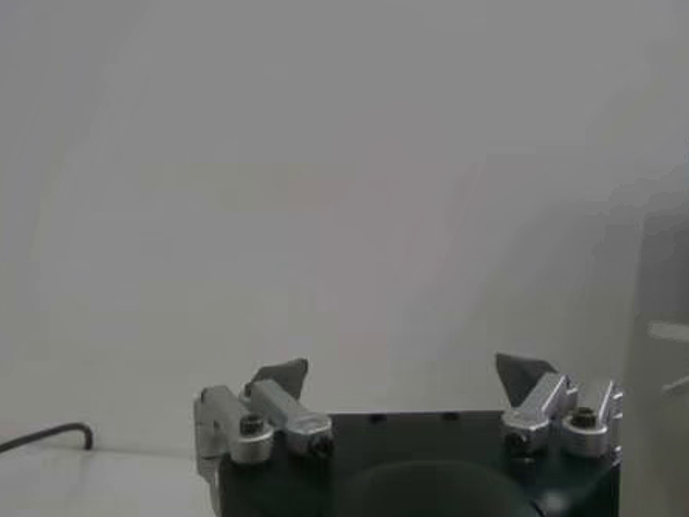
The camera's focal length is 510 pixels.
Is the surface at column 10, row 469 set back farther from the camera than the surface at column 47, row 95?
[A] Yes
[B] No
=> B
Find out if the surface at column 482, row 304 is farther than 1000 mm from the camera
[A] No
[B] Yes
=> A
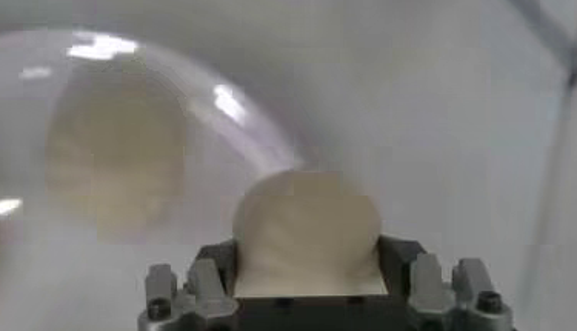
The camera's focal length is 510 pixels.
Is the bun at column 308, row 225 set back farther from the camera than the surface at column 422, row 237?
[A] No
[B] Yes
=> A
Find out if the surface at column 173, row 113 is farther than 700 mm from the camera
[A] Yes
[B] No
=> B
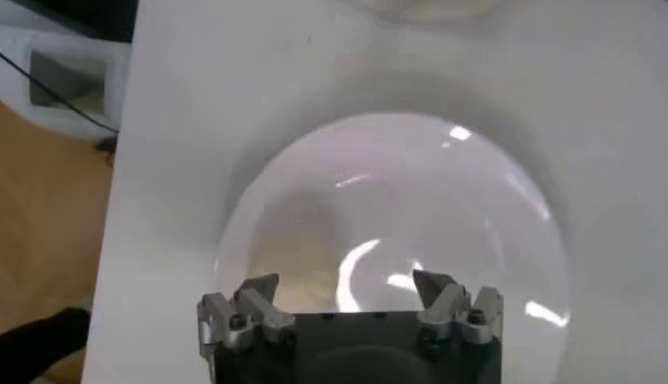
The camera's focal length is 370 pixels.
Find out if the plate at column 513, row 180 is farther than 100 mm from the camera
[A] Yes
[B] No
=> A
